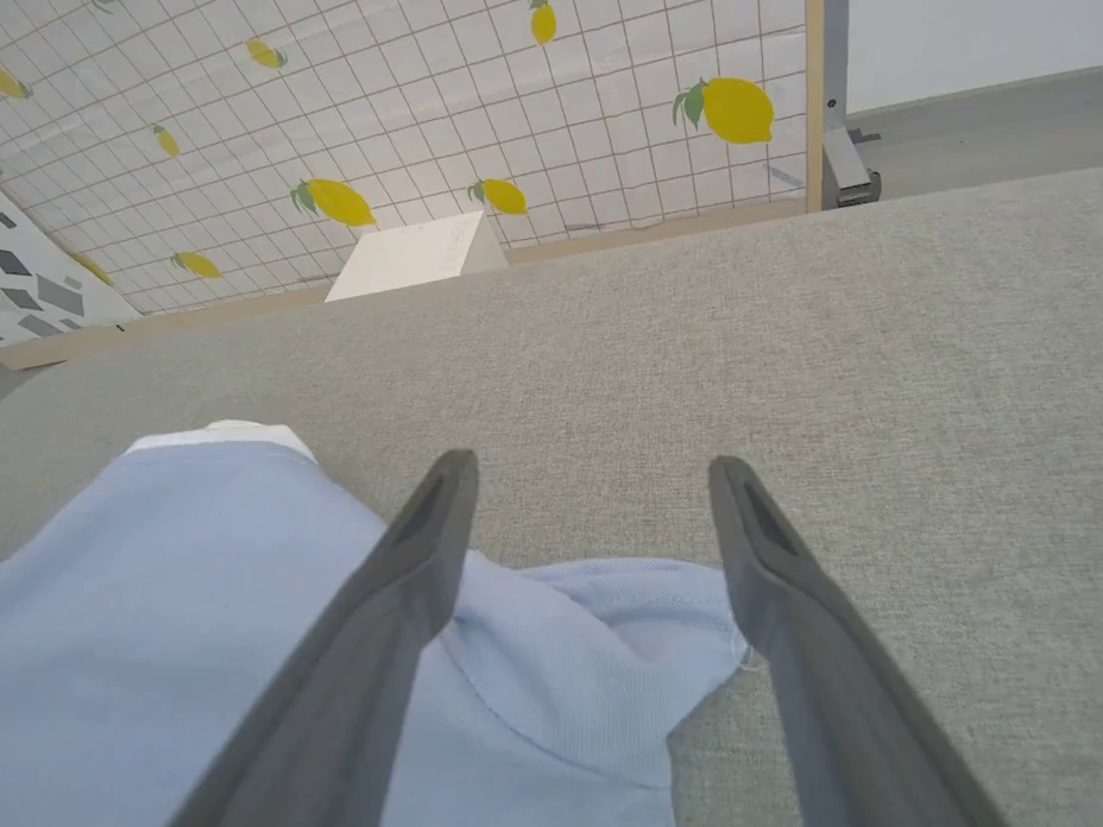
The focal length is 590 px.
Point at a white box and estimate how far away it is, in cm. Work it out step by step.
Location: (441, 248)
Edge pixels: (344, 267), (496, 238)
Apparent size = √((496 - 344)² + (267 - 238)²) = 155 px
True size ≈ 22.0 cm
Distance = focal length × true size / apparent size = 590 × 22.0 / 155 = 83.7 cm
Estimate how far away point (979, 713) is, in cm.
14.7
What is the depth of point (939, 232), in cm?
26.5
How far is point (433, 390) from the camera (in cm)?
28.9
